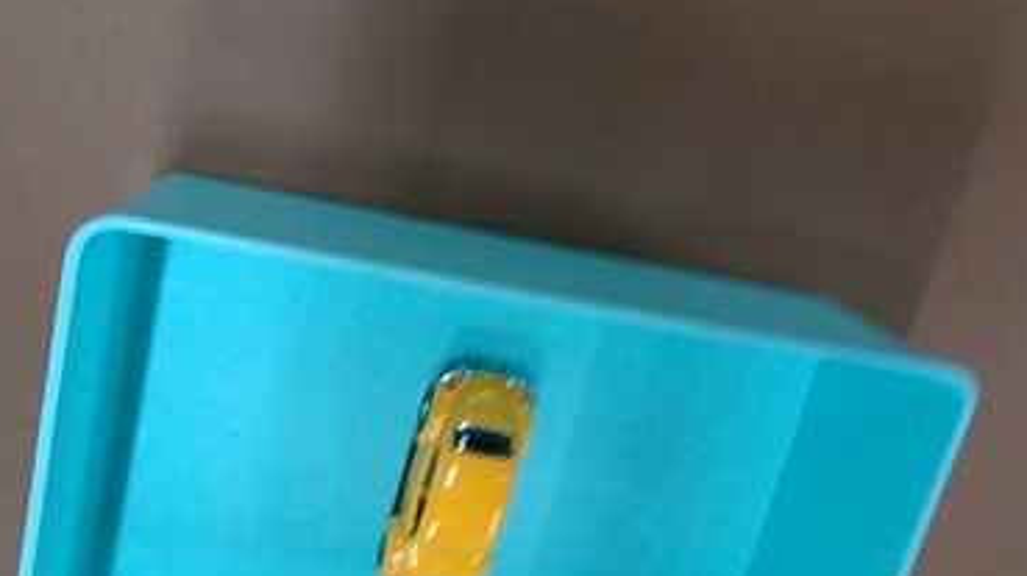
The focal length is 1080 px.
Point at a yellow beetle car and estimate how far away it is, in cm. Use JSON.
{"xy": [474, 432], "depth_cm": 44.7}
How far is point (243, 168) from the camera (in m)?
0.421
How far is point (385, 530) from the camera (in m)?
0.472
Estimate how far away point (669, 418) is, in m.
0.495
